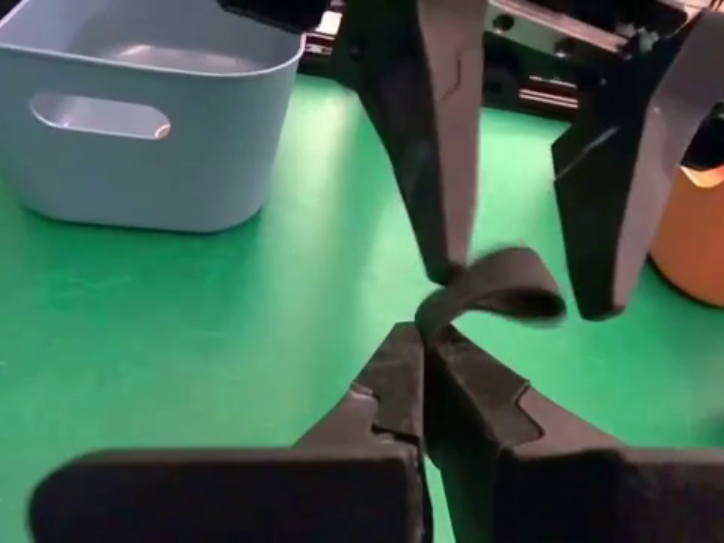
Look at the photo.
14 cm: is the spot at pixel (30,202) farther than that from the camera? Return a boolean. true
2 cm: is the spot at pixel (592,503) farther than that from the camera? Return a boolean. true
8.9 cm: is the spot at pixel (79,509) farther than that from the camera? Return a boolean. false
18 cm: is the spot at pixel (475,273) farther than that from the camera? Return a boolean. false
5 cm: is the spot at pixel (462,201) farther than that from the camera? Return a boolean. true
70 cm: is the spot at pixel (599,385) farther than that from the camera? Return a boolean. false
